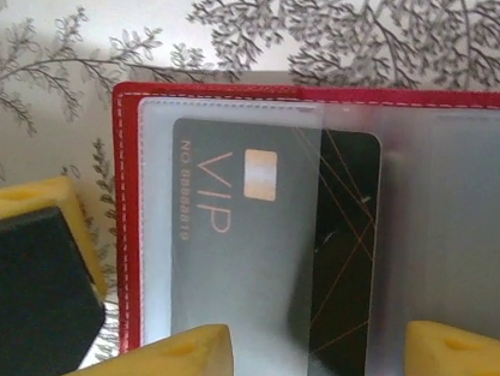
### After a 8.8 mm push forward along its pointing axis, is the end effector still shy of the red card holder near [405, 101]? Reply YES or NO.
YES

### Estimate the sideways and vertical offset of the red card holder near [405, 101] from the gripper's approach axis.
right: 17 mm and up: 44 mm

